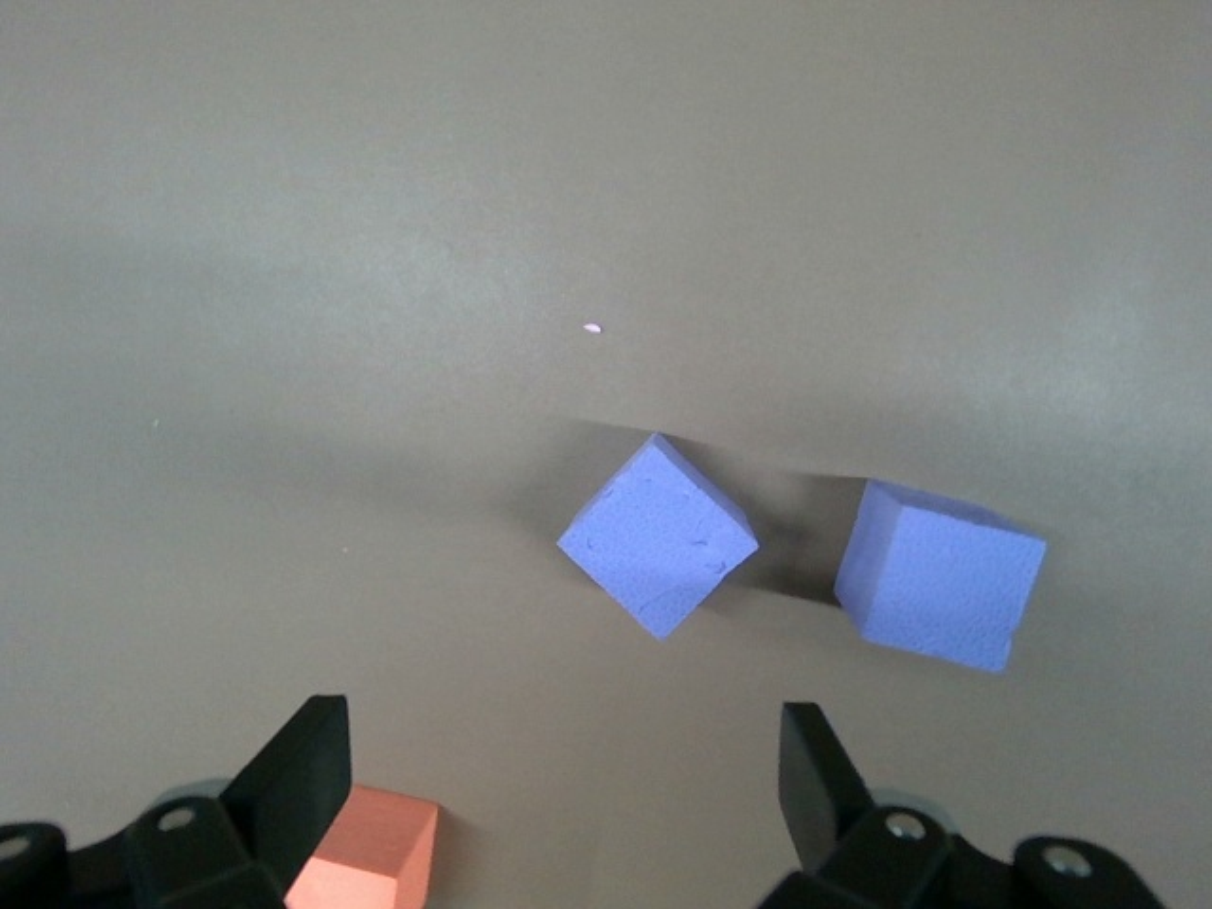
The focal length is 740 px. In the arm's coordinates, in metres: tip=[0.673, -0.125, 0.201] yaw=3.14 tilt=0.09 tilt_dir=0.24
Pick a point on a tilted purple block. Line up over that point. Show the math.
Tilted purple block: at (658, 536)
Spot straight below the gripper: (616, 574)
Gap right in the image: about 0.018 m
Gap up in the image: about 0.016 m
Image right, in the arm's axes = (cos(yaw), sin(yaw)) = (cos(3.14), sin(3.14)) = (-1.000, 0.002)
Image up, in the arm's axes = (-sin(yaw), cos(yaw)) = (-0.002, -1.000)
Move = gap right * image right + gap up * image up = 0.018 * (-1.000, 0.002) + 0.016 * (-0.002, -1.000) = (-0.018, -0.016) m
Target = tip + move = (0.673, -0.125) + (-0.018, -0.016) = (0.655, -0.141) m
Length of the move = sqrt((-0.018)^2 + (-0.016)^2) = 0.024 m
Lined up already (within 0.02 m)? 0.024 >= 0.02, so no
